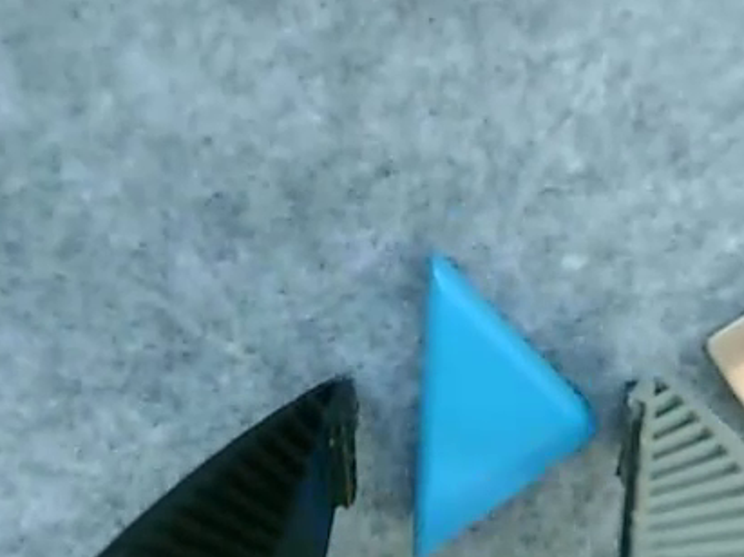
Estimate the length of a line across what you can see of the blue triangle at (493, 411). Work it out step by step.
True size ~ 2.5 cm
Edge pixels: (420, 407), (594, 417)
Apparent size = sqrt((594 - 420)**2 + (417 - 407)**2) = 174 px
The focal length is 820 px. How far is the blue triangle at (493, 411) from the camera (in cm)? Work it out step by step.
Distance from the camera = focal length * true size / apparent size = 820 * 2.5 / 174 = 11.8 cm
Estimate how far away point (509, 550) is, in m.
0.135
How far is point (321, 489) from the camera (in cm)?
11.2
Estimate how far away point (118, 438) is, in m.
0.125
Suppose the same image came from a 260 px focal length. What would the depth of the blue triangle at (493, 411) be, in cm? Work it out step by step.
Distance from the camera = focal length * true size / apparent size = 260 * 2.5 / 174 = 3.7 cm
